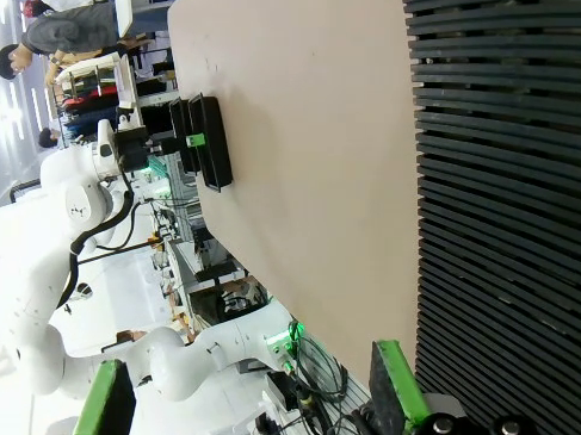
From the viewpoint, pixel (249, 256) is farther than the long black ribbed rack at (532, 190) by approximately six hundred eighteen millimetres.
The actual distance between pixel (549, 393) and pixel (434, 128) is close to one hundred eighty-eight millimetres.
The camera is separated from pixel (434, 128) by two hundred seventy-three millimetres.
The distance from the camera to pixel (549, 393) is two hundred twenty-one millimetres.
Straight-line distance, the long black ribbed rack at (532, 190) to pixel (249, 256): six hundred sixty millimetres.
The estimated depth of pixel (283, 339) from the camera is one thousand eighty millimetres.
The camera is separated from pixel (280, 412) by one thousand two hundred fifty-four millimetres.
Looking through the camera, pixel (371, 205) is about four hundred five millimetres away.
